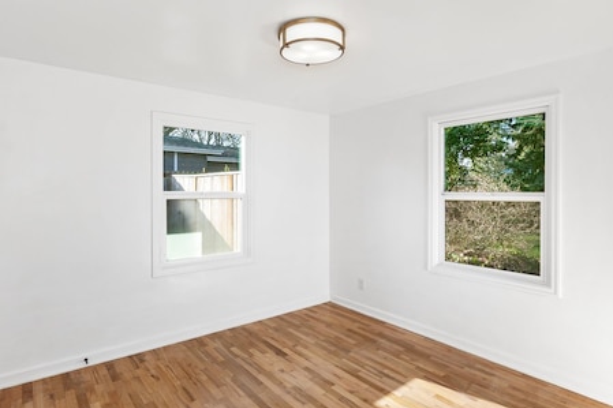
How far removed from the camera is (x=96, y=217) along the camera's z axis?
319cm

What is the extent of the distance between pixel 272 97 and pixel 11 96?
7.21 feet

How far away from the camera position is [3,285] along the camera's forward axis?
278 cm

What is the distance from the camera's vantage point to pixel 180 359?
10.7 ft

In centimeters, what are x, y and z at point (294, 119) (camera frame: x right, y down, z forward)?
(-15, -102, 456)

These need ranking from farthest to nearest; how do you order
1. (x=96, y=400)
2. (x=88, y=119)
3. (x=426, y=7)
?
(x=88, y=119) > (x=96, y=400) > (x=426, y=7)

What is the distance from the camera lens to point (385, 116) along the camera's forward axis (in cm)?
416

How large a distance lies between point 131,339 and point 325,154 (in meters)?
2.99

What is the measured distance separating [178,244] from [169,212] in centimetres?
33

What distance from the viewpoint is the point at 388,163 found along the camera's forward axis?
4.14m

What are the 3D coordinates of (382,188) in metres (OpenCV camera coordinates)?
(0.85, -0.17, 4.22)

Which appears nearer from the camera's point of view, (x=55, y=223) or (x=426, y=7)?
(x=426, y=7)

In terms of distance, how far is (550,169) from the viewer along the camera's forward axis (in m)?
2.93

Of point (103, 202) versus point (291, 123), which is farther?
point (291, 123)

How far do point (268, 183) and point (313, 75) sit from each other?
1478mm

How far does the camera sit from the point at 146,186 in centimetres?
346

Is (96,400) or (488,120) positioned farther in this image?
(488,120)

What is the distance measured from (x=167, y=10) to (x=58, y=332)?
101 inches

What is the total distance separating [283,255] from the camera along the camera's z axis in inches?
178

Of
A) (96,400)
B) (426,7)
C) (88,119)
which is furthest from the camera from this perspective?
(88,119)

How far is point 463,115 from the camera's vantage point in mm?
3436

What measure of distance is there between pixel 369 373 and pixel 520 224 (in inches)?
69.8

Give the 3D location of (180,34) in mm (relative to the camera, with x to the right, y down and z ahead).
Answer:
(-801, -1082, 2427)
